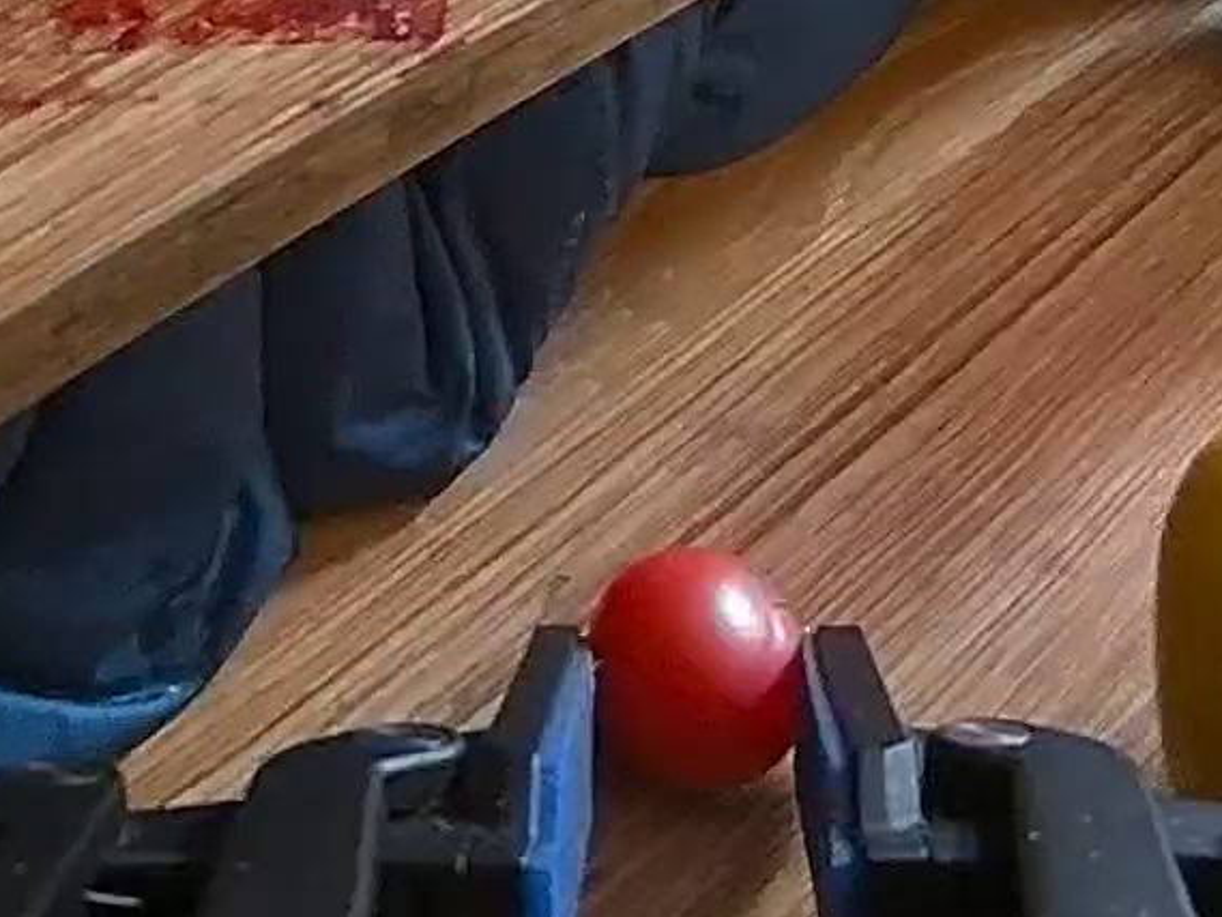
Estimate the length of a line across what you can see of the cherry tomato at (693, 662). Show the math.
Physical size ≈ 2.6 cm
Opposite edges: (687, 790), (700, 545)
Size in pixels = √((700 − 687)² + (790 − 545)²) = 245 px
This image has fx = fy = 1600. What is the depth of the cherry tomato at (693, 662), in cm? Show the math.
Depth = focal length × physical size ÷ size in pixels = 1600 × 2.6 ÷ 245 = 17.0 cm
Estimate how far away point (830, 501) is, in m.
0.195
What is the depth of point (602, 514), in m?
0.191
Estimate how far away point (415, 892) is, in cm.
9.8
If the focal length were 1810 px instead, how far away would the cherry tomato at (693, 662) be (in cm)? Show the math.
Depth = focal length × physical size ÷ size in pixels = 1810 × 2.6 ÷ 245 = 19.2 cm
